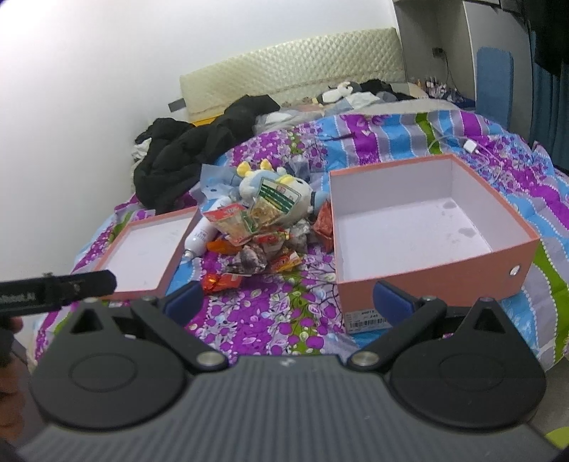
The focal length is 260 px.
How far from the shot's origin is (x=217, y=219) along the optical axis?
0.615 m

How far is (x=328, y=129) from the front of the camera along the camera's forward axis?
0.883m

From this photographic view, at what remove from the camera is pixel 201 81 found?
1.909 meters

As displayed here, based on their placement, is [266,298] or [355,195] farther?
[355,195]

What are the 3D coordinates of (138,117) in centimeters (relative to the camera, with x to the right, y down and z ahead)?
(-137.7, -93.8, 200.0)

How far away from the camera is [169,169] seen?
0.954 meters

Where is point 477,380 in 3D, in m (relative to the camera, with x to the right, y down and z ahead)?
(0.042, 0.036, 0.039)

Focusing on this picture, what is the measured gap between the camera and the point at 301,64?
1.832 metres

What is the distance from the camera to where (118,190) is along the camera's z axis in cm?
167.3

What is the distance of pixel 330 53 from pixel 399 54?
0.580 m

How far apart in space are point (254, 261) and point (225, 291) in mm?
95

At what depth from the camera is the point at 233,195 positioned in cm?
76.4

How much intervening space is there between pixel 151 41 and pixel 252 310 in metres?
2.467

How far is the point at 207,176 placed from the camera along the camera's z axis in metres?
0.782

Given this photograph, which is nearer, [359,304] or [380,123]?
[359,304]

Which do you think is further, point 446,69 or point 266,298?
point 446,69

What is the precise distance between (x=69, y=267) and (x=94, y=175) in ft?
2.150

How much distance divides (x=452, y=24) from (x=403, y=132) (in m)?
1.583

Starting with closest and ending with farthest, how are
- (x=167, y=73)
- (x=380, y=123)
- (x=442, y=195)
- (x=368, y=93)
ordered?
(x=442, y=195), (x=380, y=123), (x=368, y=93), (x=167, y=73)

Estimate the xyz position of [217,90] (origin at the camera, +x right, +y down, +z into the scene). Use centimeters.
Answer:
(-59.9, -106.7, 194.7)

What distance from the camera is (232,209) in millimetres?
660

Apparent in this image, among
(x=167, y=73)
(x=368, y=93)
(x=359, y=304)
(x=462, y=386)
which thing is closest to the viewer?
(x=462, y=386)

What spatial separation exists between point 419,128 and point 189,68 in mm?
1985
